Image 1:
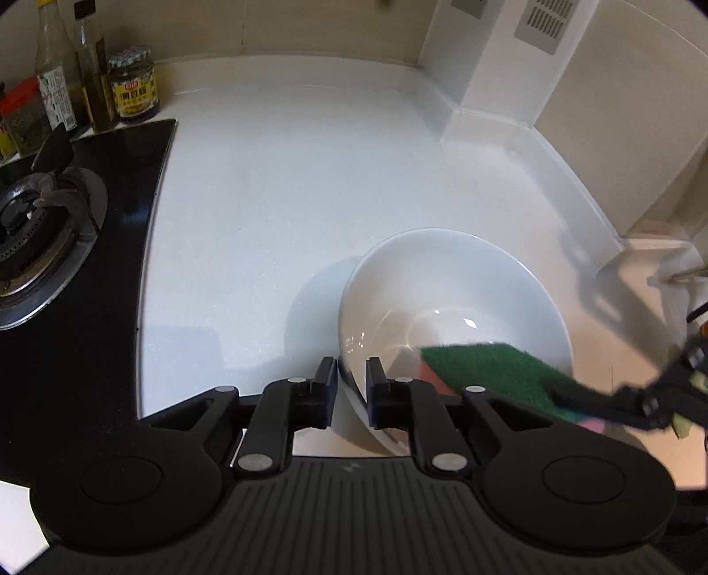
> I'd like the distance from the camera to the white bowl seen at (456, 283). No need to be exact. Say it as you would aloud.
Twenty-two centimetres.
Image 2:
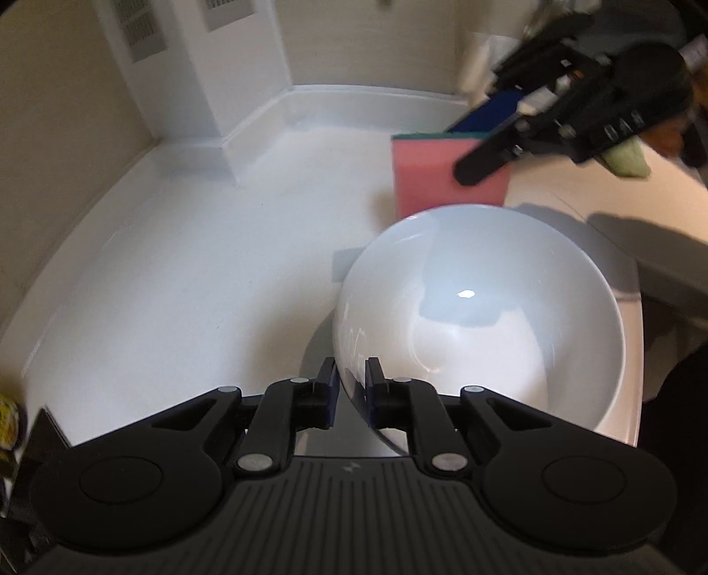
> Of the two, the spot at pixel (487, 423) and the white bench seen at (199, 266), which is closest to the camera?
The spot at pixel (487, 423).
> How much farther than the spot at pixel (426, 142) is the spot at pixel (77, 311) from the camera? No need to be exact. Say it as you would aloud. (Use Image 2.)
Eleven centimetres.
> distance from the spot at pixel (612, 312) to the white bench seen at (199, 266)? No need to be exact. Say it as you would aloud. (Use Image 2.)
Thirty-four centimetres.
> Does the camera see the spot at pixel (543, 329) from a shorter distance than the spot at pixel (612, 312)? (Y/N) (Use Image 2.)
N.
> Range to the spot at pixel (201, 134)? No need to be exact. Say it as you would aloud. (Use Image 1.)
Thirty-three centimetres.
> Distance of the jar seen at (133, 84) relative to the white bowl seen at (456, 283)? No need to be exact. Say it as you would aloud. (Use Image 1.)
Forty-three centimetres.
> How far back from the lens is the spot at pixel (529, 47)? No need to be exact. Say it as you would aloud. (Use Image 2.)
Fifteen centimetres.
